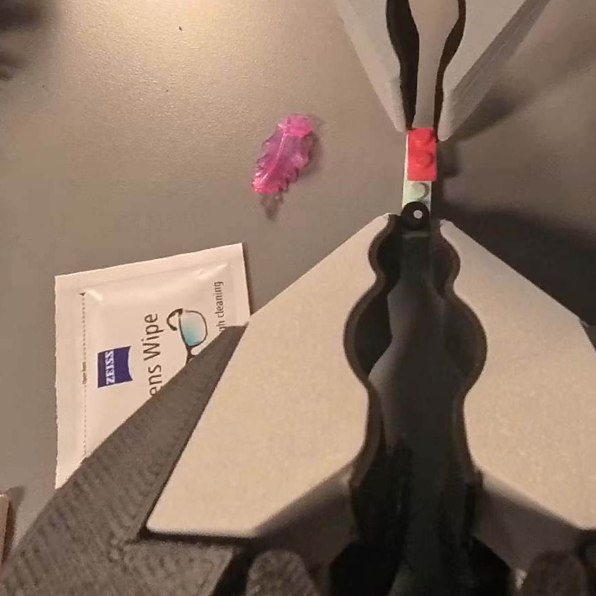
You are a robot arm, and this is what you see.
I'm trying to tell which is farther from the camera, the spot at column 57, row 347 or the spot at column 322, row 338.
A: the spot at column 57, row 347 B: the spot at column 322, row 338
A
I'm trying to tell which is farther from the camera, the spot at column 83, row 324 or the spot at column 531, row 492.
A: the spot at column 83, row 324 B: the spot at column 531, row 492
A
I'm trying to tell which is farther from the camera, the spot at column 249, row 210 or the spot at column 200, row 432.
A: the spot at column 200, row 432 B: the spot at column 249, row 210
B
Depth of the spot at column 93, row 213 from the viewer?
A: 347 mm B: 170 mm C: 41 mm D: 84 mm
B
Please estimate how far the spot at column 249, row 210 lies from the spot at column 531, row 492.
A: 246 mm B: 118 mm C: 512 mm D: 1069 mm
B
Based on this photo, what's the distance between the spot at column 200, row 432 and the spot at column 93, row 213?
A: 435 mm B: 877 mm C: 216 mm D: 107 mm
D
